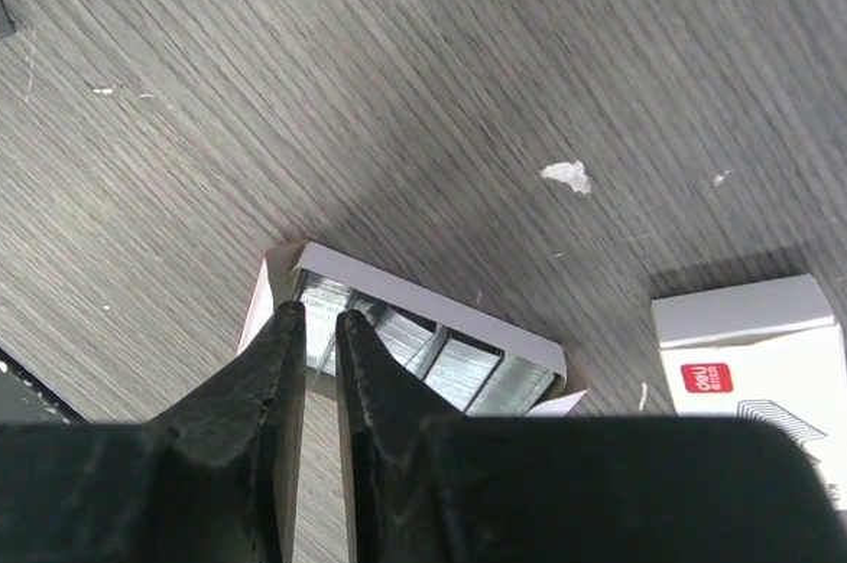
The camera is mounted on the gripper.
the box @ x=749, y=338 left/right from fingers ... Right by 8.3 cm
